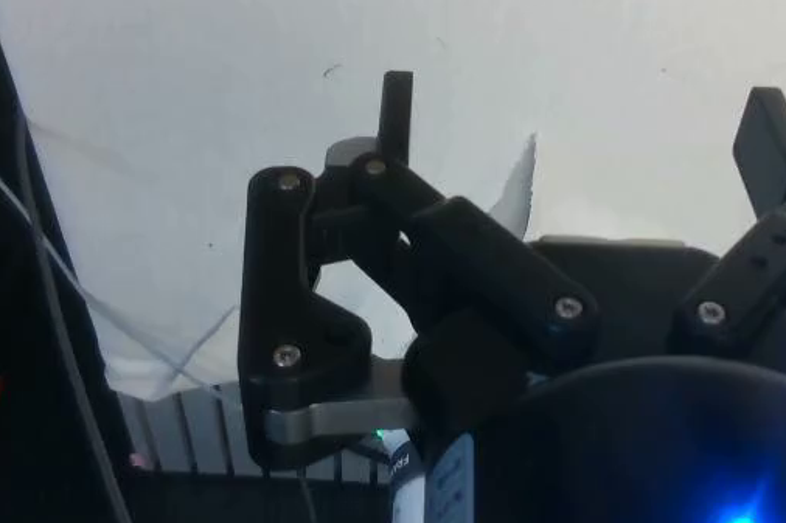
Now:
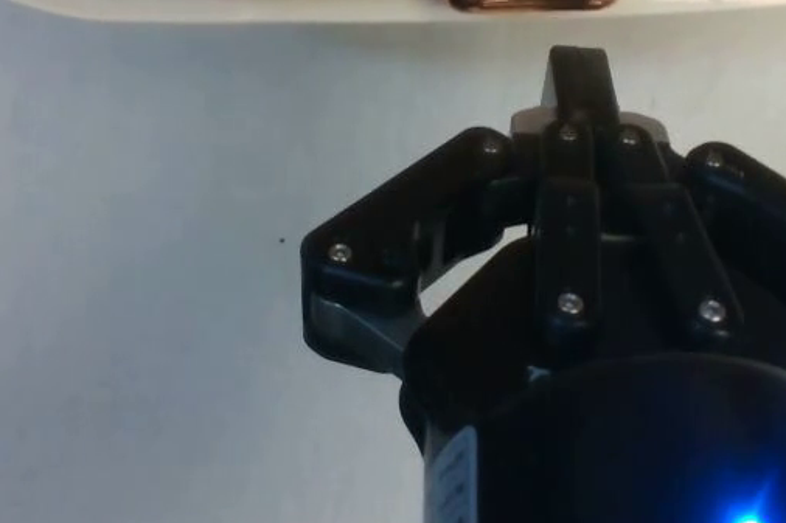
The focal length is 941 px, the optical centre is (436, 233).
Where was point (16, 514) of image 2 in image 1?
[74, 4]
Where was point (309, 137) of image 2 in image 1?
out of view
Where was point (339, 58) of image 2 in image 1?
out of view
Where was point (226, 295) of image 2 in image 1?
out of view
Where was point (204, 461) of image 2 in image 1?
out of view
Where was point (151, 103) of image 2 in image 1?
out of view
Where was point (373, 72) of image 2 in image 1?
out of view
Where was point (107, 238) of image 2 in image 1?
out of view
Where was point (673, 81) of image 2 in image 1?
out of view
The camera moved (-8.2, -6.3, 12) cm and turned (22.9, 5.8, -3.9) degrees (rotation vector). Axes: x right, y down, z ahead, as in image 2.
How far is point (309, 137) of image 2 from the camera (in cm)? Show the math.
Match in image 1: out of view, so can't triangulate
Depth by eye ≈ 41.2 cm
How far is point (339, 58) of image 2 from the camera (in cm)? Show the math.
Match in image 1: out of view, so can't triangulate
Depth by eye ≈ 39.9 cm
